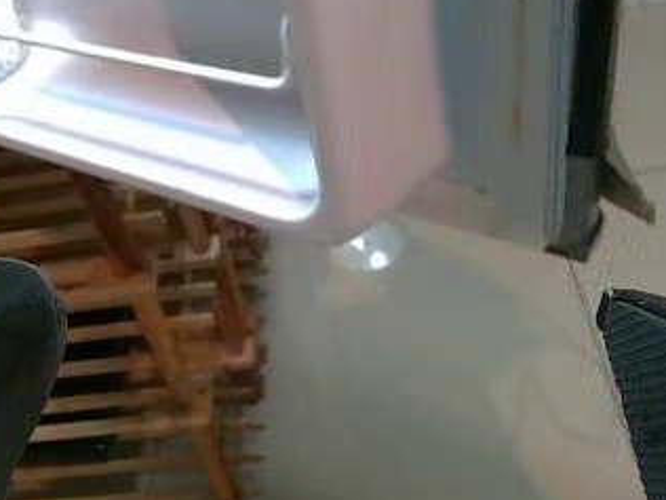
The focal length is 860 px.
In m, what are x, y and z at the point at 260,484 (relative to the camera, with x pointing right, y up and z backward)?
(-0.083, -0.261, -0.959)

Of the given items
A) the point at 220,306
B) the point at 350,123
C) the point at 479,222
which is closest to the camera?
the point at 350,123

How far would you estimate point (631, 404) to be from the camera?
10.2 centimetres

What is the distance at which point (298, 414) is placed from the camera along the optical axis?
1.010 meters

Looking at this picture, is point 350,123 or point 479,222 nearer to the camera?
point 350,123

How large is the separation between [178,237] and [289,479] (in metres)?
0.298

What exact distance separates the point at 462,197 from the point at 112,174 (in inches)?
5.56

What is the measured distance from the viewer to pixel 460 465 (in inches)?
37.48

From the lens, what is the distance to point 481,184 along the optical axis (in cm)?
33.1

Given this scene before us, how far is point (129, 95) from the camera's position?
37.3 centimetres

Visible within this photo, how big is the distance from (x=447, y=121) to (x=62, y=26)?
0.725ft

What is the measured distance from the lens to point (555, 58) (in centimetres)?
27.9

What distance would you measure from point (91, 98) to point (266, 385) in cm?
70.7

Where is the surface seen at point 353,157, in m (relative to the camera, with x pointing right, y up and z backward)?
(0.006, 0.029, -0.271)

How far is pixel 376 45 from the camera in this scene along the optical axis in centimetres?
25.8

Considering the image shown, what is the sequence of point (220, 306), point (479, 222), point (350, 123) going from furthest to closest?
point (220, 306)
point (479, 222)
point (350, 123)

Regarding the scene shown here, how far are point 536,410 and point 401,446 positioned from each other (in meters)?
0.156

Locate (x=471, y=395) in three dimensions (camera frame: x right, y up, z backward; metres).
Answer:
(0.156, -0.167, -1.007)

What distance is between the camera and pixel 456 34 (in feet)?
0.945

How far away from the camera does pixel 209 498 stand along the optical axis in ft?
3.061

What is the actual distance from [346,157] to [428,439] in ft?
2.463

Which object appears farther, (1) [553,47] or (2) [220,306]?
(2) [220,306]
